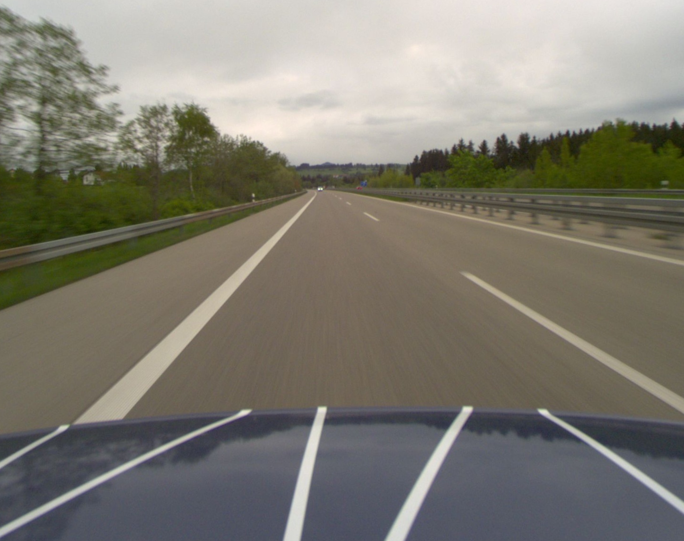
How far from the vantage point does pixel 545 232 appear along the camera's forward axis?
13.2 m

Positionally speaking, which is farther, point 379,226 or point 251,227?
point 251,227

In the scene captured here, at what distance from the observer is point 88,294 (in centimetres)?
728

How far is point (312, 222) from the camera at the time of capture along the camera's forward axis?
66.0ft

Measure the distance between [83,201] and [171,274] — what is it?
1453 centimetres

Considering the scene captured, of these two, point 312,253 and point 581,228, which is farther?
point 581,228

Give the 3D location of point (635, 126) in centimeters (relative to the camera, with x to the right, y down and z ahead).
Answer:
(2651, -1310, 3870)

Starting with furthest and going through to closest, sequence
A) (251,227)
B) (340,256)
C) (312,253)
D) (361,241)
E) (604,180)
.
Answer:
(604,180), (251,227), (361,241), (312,253), (340,256)

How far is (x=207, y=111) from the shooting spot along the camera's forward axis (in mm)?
39573

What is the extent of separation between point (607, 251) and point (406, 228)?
7141 mm

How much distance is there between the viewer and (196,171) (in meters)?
39.7

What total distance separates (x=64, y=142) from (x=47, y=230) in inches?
170

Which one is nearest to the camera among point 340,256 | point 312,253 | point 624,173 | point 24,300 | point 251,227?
point 24,300

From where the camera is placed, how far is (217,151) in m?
44.9

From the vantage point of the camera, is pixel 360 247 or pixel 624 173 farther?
pixel 624 173

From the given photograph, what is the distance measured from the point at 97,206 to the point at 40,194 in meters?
2.46

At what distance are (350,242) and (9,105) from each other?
1645 cm

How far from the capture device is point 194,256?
36.1 ft

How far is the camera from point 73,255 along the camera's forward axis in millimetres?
8394

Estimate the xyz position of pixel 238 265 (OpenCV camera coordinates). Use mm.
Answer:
(-2317, -120, 9515)

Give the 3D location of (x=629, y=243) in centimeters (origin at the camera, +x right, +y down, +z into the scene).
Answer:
(706, -73, 1104)

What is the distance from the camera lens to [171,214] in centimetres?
2857

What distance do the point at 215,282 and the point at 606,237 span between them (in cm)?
1053
